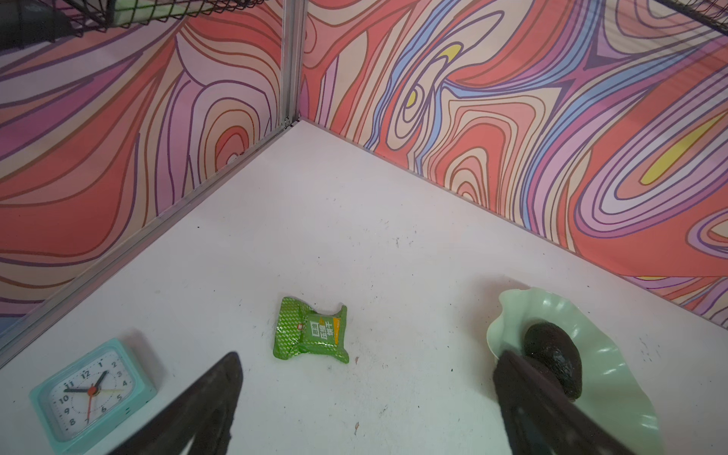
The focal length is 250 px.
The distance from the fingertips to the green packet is 9.1in.
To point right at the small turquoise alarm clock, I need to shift 9.2in left and 5.2in down.
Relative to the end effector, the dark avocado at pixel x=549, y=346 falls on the right.
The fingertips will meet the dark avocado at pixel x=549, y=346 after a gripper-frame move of 10.1in right, 8.3in down and 7.0in forward.
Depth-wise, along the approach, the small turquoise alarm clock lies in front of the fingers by 2.9in.
